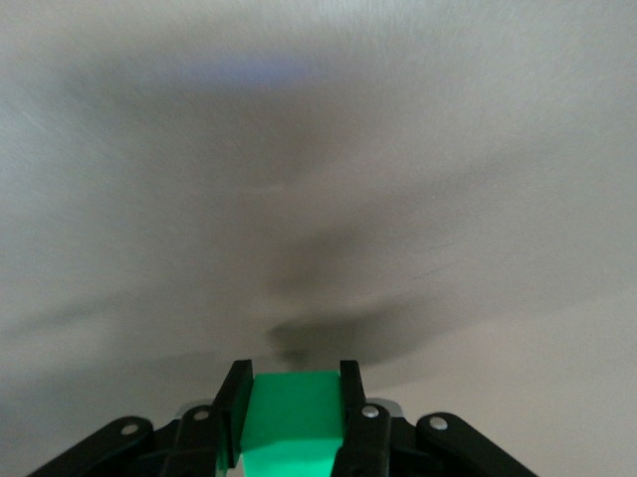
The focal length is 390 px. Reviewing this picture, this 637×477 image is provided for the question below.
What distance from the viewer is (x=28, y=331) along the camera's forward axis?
0.158 meters

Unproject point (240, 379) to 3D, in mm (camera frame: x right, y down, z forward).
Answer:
(-30, 51, 142)

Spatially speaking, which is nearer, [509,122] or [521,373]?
[509,122]

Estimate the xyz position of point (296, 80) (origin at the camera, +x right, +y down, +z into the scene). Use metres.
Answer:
(-0.008, -0.050, 0.121)

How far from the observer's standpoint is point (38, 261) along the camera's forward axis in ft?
0.473

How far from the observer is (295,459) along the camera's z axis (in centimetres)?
11.8

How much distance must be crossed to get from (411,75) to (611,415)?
0.685ft

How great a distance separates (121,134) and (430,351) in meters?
0.151

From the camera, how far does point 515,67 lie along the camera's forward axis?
4.81 inches

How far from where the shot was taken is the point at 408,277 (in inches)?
6.14

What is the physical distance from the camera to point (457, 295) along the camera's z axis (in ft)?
0.530

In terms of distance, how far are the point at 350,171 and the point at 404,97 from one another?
0.030 m

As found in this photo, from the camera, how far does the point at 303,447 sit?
11.7 cm

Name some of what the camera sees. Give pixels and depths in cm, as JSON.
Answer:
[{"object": "green cube", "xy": [294, 412], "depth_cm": 12.5}]

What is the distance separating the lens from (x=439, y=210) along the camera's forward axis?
14.3 cm

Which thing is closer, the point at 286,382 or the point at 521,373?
the point at 286,382

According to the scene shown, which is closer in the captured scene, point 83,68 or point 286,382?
point 83,68

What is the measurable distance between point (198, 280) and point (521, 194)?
0.127 meters
